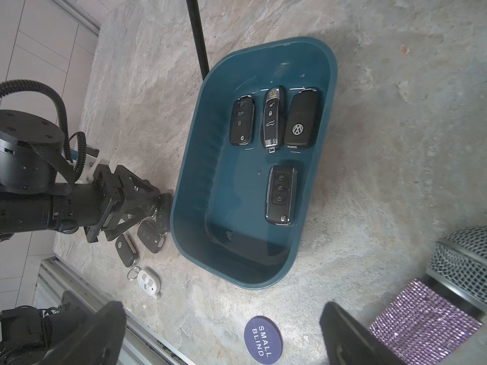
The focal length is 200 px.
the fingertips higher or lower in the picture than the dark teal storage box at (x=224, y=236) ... lower
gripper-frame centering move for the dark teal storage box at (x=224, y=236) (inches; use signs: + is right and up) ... 0.1, -4.0
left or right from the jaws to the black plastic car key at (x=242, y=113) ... right
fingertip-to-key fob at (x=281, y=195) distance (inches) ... 6.6
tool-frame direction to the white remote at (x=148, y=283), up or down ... down
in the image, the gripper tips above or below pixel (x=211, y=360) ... above
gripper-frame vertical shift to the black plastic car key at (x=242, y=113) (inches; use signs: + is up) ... 2.0
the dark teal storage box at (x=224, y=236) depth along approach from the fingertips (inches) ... 7.0
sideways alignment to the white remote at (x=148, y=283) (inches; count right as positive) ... -5.2
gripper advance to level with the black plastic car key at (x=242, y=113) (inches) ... 9.7
